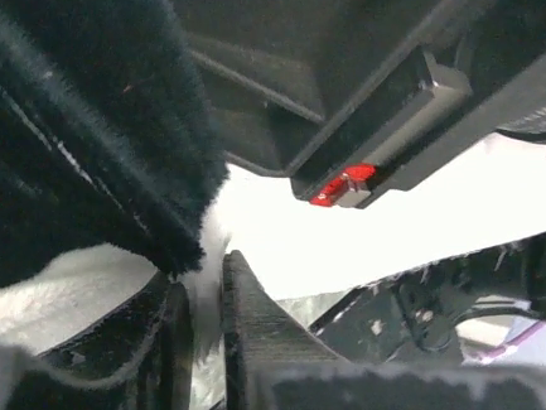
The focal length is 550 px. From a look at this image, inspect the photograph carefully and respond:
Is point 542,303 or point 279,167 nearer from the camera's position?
point 279,167

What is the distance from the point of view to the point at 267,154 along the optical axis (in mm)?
140

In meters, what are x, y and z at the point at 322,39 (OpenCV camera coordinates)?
(0.011, -0.037, 0.121)

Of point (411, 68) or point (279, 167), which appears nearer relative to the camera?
point (411, 68)

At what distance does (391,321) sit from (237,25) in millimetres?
373

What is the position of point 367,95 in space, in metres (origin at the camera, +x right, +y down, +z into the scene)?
(0.020, -0.024, 0.120)

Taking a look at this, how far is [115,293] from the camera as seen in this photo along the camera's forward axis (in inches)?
6.11

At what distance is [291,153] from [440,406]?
0.353ft

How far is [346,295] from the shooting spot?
0.42 metres

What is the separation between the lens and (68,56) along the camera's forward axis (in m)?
0.12

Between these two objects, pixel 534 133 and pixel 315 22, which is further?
pixel 534 133

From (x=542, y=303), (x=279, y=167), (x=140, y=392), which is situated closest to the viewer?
(x=140, y=392)

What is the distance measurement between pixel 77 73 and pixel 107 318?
0.06 m

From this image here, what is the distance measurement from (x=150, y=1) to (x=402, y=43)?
0.167ft

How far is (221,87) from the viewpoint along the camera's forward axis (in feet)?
0.43

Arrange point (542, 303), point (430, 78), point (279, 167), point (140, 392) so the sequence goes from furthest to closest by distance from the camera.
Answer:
point (542, 303)
point (279, 167)
point (430, 78)
point (140, 392)

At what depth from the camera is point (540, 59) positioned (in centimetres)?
10.3

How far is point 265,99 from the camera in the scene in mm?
137

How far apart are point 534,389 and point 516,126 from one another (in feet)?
0.40

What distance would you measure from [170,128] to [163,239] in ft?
0.09

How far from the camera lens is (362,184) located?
13.7cm

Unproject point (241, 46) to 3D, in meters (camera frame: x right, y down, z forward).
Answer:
(-0.007, -0.035, 0.120)

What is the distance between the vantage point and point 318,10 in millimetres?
115
